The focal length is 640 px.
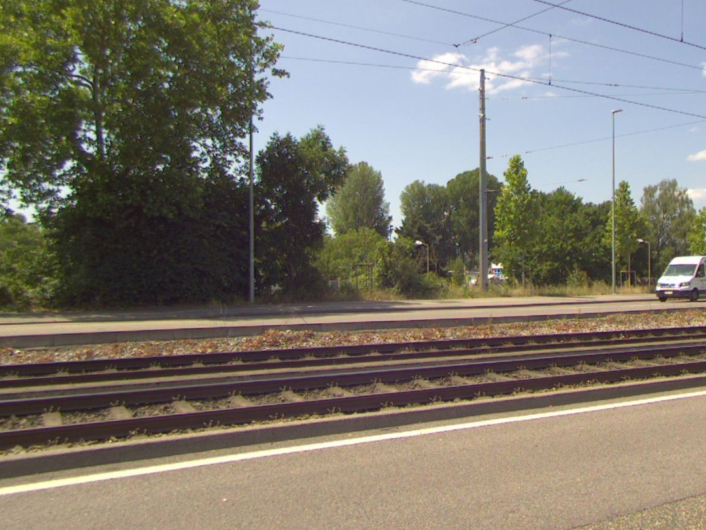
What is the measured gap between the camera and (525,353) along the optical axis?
10.2 metres

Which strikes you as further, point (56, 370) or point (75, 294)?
point (75, 294)

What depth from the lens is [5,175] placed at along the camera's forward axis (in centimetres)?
2340

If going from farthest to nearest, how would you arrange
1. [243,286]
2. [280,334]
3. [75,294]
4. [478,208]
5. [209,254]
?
[478,208]
[243,286]
[209,254]
[75,294]
[280,334]

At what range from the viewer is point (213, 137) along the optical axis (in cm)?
2810

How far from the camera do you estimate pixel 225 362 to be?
968cm

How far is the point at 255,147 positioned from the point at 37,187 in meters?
8.85

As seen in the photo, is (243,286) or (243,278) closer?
(243,286)

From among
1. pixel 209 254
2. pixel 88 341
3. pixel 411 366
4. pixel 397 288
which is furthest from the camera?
pixel 397 288

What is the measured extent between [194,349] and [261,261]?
693 inches

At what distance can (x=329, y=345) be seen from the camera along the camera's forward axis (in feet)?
39.9

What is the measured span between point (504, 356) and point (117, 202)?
18.3 meters

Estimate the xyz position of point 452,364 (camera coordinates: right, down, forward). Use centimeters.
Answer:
(151, 146, 970)

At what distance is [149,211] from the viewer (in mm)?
25358

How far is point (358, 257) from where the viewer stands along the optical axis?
36629 millimetres

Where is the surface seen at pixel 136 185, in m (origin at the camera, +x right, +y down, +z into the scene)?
(-7.90, -2.81, 24.20)

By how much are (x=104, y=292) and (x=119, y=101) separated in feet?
23.4

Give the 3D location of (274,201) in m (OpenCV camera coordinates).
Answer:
(-3.38, -2.70, 28.59)

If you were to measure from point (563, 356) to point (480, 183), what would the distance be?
25991 mm

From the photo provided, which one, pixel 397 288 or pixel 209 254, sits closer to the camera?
pixel 209 254

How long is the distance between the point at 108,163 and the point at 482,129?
20.1 metres

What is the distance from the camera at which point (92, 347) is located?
1131 centimetres

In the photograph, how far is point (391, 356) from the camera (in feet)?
33.0
